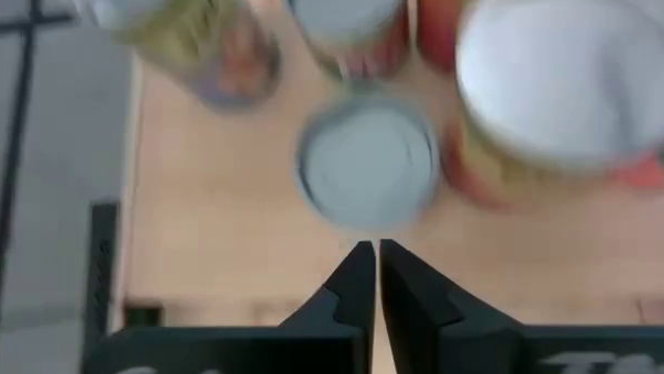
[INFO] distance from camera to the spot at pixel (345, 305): 2.6 inches
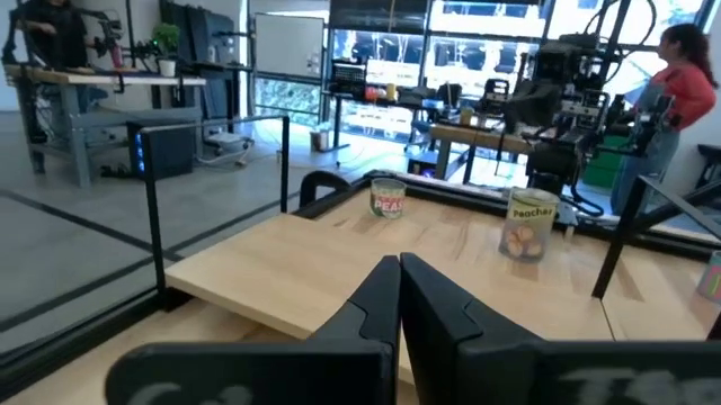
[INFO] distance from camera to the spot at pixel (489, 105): 23.5 inches
